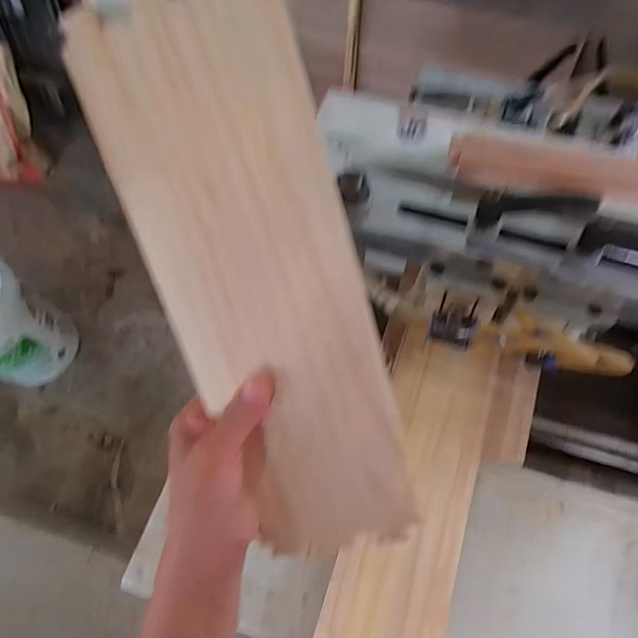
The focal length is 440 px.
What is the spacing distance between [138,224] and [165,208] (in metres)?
0.02

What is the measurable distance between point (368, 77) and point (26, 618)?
6.583 feet

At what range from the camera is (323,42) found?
156.5 centimetres

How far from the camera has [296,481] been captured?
0.955 feet

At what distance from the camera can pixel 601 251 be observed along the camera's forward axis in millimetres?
355

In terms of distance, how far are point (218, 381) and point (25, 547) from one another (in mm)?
1373

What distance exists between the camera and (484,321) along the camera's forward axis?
447 millimetres

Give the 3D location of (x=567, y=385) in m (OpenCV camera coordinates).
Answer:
(0.297, 0.080, 0.481)

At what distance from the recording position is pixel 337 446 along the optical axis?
27.9 centimetres

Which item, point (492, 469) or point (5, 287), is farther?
point (5, 287)

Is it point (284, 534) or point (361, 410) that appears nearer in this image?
point (361, 410)

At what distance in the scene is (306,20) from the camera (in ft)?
4.94

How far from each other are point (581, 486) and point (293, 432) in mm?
362

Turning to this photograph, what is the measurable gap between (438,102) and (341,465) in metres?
0.53

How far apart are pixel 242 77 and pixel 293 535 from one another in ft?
0.93

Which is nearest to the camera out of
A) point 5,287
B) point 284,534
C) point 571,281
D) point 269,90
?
point 269,90

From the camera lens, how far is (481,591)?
434mm

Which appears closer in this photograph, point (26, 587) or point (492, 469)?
point (492, 469)

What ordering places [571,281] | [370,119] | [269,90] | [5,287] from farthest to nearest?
[5,287] → [370,119] → [571,281] → [269,90]

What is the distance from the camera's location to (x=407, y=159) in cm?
44.1

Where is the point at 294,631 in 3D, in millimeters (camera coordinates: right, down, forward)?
(-25, 329, 428)

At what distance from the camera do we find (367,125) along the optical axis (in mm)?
450

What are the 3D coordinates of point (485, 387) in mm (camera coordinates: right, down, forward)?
(198, 82, 487)
